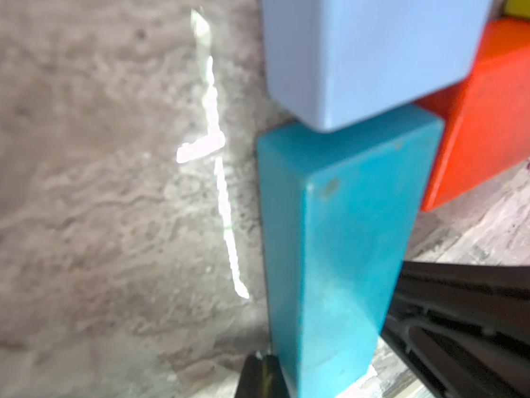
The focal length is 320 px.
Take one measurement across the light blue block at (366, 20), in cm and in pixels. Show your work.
Actual span ≈ 3.1 cm
Edges: (262, 20), (486, 20)
Apparent span = 486 − 262 = 224 px
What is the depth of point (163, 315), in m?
0.07
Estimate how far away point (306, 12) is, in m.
0.04
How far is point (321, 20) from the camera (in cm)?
3.3
